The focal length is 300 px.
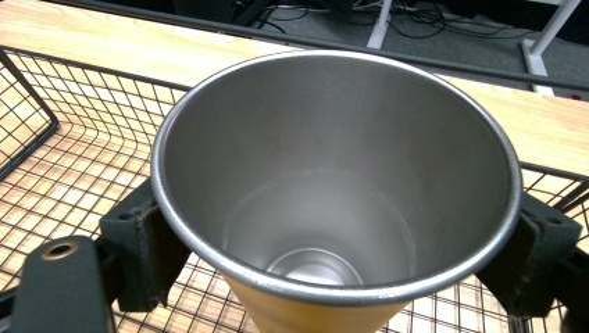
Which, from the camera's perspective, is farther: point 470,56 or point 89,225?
point 470,56

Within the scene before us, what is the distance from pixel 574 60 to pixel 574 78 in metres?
0.16

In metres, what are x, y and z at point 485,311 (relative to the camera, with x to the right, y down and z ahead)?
(0.111, 0.084, 0.173)

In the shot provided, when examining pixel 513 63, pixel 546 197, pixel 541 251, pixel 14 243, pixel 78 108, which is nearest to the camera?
pixel 541 251

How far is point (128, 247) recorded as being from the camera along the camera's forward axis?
0.06m

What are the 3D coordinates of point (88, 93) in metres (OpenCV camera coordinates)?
(-0.198, -0.070, 0.288)

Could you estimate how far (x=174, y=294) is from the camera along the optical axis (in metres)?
0.18

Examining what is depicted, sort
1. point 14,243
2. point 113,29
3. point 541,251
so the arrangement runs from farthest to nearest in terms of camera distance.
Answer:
point 113,29 > point 14,243 > point 541,251

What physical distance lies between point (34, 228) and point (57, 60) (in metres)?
0.11

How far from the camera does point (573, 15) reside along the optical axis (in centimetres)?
148.8

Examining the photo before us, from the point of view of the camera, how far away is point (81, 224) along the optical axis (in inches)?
8.04

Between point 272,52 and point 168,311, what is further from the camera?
point 272,52

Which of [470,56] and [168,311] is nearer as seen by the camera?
[168,311]

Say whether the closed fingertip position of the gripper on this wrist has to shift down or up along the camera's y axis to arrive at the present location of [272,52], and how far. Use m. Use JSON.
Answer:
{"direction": "up", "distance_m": 0.133}

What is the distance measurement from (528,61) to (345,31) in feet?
2.82

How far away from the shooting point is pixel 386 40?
59.50 inches

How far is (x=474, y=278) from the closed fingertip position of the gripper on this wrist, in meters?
0.14

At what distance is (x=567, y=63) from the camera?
1.42 m

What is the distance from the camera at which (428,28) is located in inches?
62.49

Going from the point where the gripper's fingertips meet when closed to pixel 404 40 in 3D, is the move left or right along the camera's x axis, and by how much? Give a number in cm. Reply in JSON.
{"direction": "right", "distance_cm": 54.9}

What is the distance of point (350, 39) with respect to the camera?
60.40 inches

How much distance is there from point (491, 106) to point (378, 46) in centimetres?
128.3

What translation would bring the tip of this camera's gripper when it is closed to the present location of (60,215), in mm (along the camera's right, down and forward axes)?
(-171, 28, 95)

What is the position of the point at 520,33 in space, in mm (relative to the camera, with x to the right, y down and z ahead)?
(1180, -691, 1562)

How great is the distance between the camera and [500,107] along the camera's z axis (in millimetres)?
282

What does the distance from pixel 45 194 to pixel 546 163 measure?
0.39m

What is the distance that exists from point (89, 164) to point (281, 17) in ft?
5.41
